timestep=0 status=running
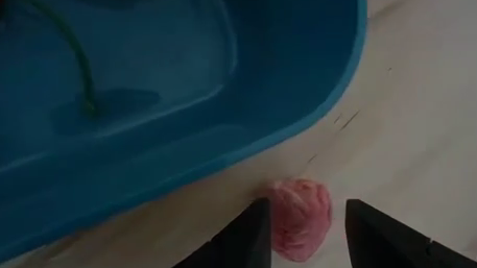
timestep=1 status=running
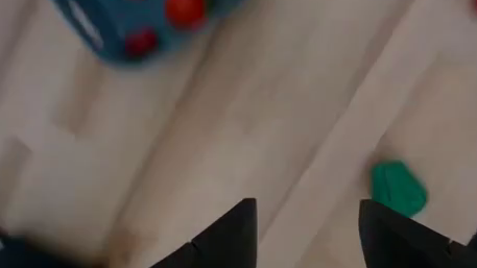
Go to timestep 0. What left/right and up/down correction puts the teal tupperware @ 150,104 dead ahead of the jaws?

Left by 0.052 m and up by 0.034 m.

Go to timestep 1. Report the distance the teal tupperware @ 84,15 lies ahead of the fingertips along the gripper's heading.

0.178 m.

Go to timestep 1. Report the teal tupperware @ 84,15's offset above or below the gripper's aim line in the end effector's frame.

Up by 0.071 m.

